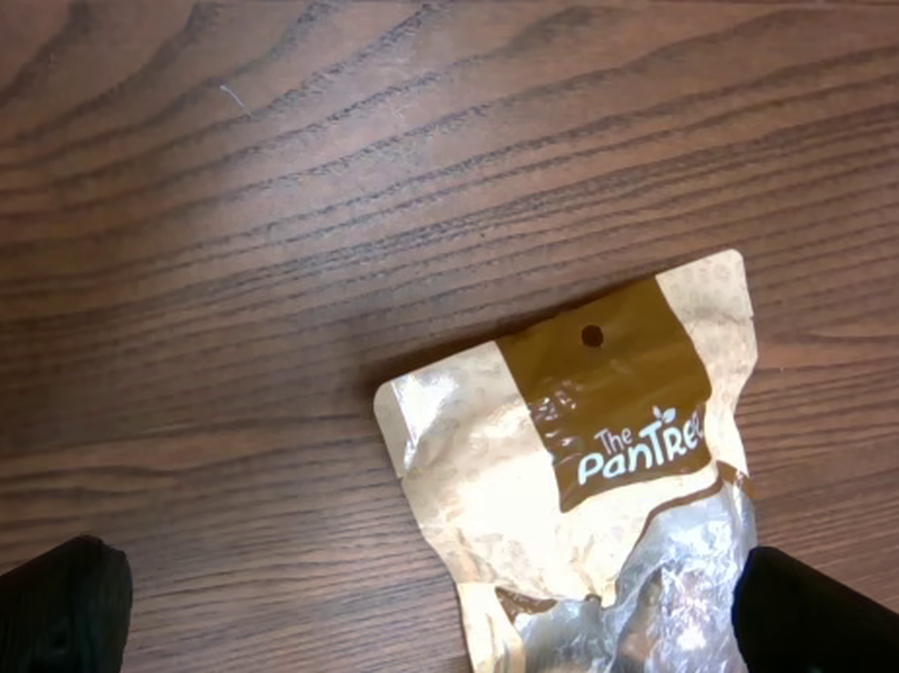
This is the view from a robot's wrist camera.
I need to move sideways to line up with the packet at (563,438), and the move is 43 mm right.
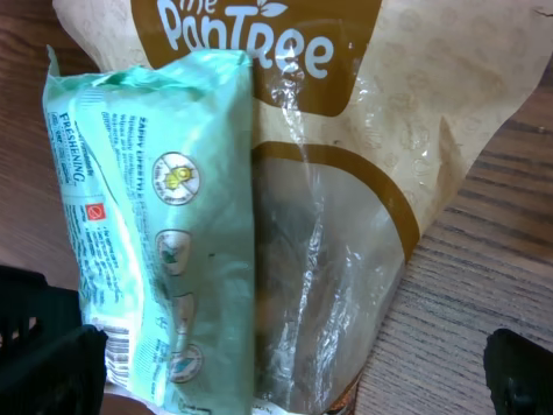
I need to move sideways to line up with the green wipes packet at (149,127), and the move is 41 mm left.
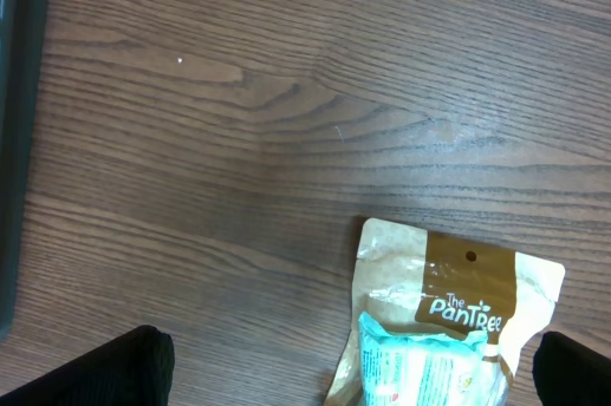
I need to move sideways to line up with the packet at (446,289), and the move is 62 mm right.
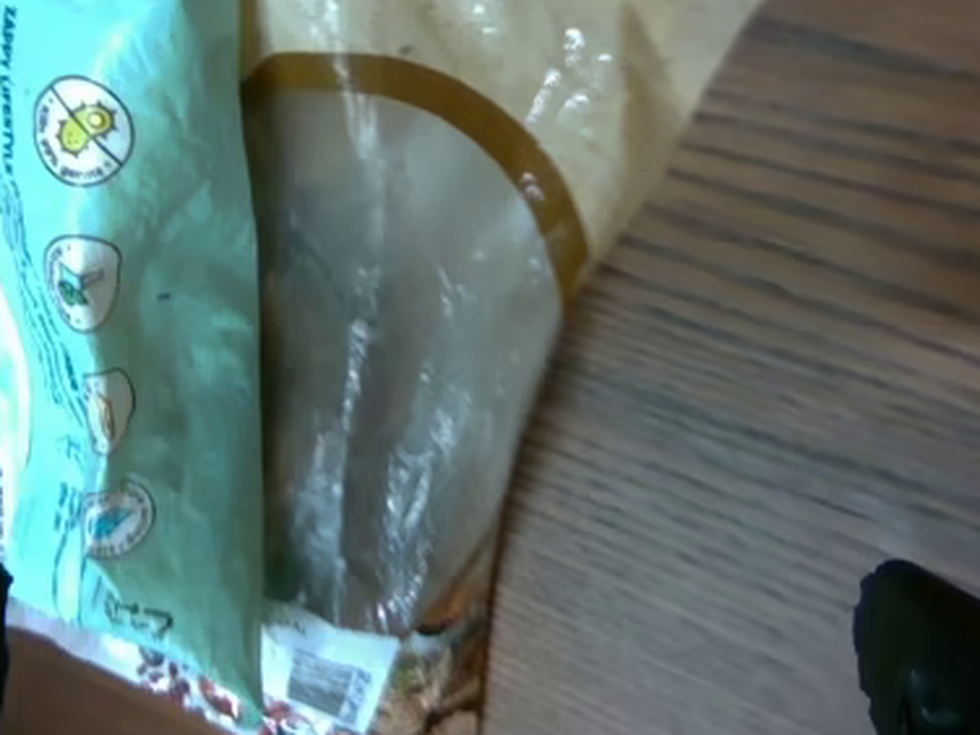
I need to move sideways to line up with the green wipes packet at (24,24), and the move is 51 mm left.
